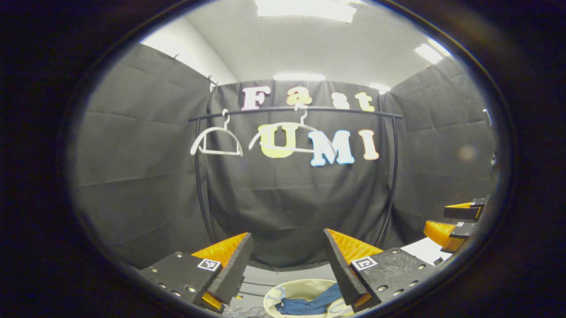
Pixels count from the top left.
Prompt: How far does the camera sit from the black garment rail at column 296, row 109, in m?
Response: 0.499 metres

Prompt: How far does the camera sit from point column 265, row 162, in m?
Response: 1.089 metres

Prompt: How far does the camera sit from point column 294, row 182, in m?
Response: 1.043 metres

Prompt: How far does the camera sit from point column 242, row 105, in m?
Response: 1.220 metres

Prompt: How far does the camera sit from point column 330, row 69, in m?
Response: 2.076 metres

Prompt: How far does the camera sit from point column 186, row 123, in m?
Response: 0.934 metres

